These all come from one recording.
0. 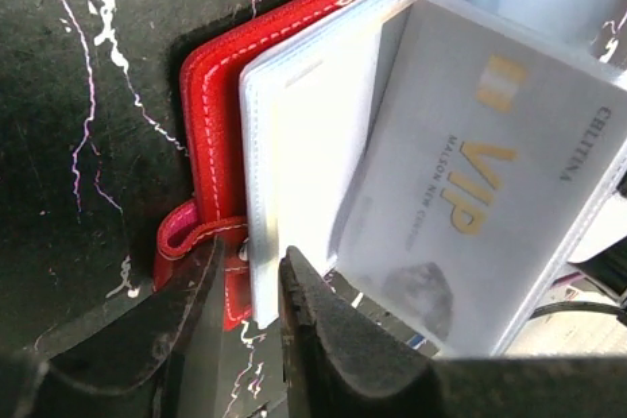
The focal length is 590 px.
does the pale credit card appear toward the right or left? Right.
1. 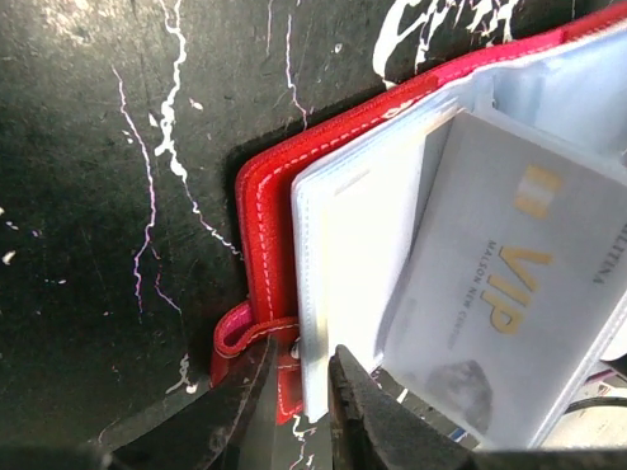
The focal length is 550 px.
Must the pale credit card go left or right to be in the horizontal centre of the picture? Left.
